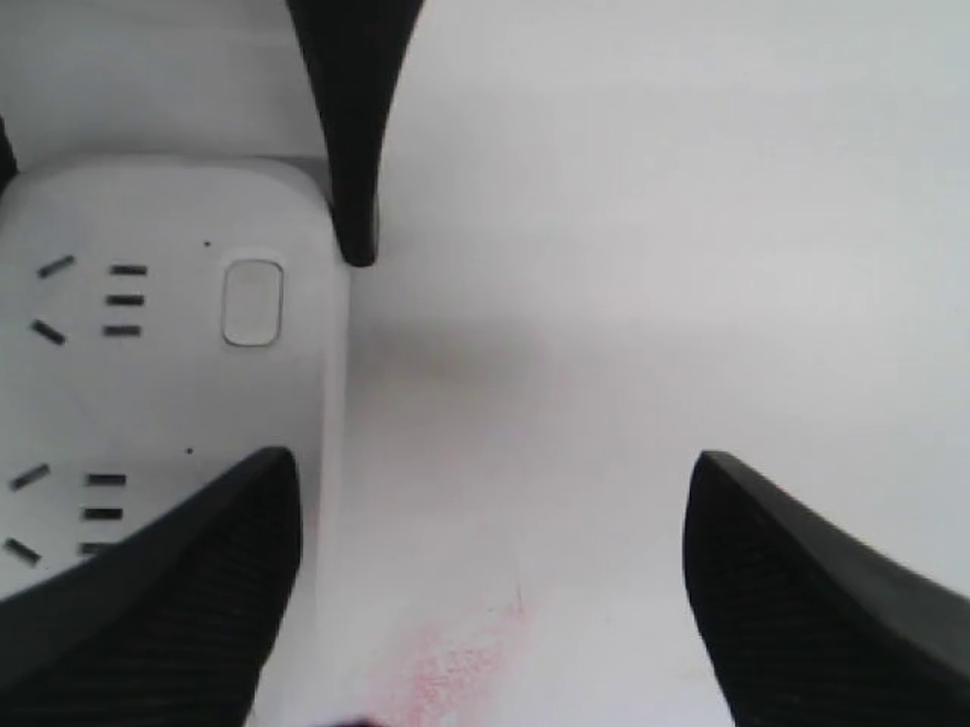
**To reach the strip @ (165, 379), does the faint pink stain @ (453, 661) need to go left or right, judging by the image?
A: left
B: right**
A

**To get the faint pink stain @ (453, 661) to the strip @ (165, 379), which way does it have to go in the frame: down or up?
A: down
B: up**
B

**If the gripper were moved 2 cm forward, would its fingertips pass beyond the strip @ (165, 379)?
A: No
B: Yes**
A

